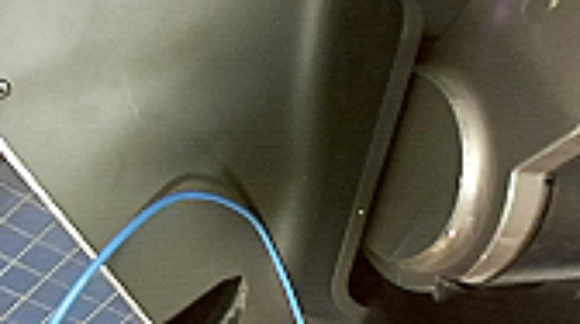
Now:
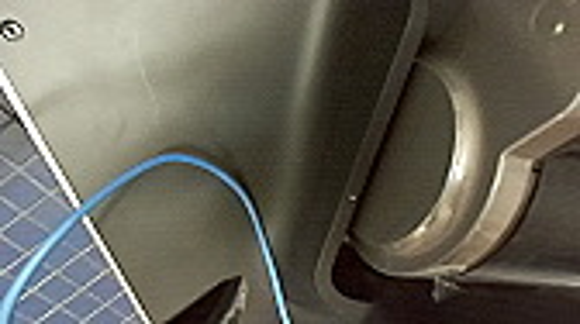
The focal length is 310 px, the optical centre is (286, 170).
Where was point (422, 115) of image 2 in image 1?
[426, 128]
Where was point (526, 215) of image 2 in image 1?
[542, 225]
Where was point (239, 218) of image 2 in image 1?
[250, 241]
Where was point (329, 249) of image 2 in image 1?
[343, 265]
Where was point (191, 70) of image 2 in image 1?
[185, 102]
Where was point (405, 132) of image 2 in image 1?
[410, 145]
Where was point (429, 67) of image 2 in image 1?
[429, 78]
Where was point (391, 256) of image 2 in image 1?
[411, 271]
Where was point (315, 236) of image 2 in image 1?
[328, 252]
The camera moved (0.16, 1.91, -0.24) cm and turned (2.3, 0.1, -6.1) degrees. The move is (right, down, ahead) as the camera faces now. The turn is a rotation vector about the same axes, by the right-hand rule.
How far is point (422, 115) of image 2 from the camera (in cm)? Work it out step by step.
In image 1: (426, 128)
Lens distortion: small
Without the rotation = (426, 128) rotated by (-2.3, -0.1, 6.1) degrees = (428, 156)
Disparity in y = 156 - 115 = 41 px
Pixels from centre = 156 - 170 = -14 px
Depth = (focal length * move down - pixels from centre * move ahead) / disparity = (310 * 1.91 - (-14) * (-0.24)) / 41 = (592.1 - 3.36) / 41 = 588.74 / 41 = 14.4 cm
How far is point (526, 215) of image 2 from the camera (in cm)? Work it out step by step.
In image 1: (542, 225)
Lens distortion: small
Without the rotation = (542, 225) rotated by (-2.3, -0.1, 6.1) degrees = (536, 265)
Disparity in y = 265 - 215 = 50 px
Pixels from centre = 265 - 170 = 95 px
Depth = (focal length * move down - pixels from centre * move ahead) / disparity = (310 * 1.91 - 95 * (-0.24)) / 50 = (592.1 - (-22.8)) / 50 = 614.9 / 50 = 12.3 cm
